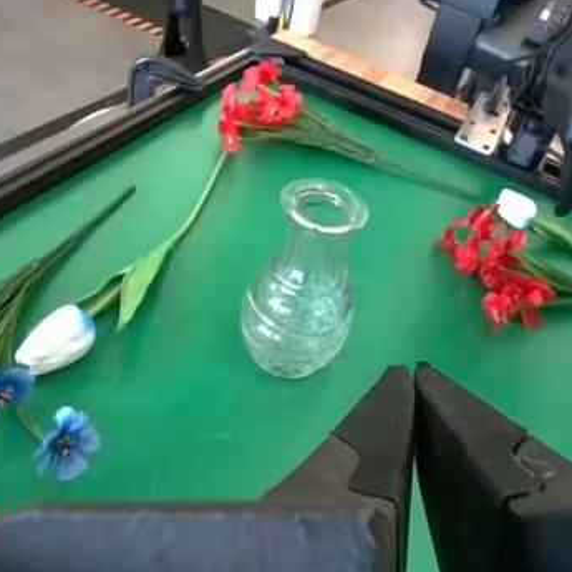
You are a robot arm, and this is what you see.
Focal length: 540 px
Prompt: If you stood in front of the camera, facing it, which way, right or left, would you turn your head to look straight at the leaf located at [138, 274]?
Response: Right.

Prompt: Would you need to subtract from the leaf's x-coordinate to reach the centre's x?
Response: No.

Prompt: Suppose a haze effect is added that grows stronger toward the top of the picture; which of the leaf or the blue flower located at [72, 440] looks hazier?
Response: The leaf.

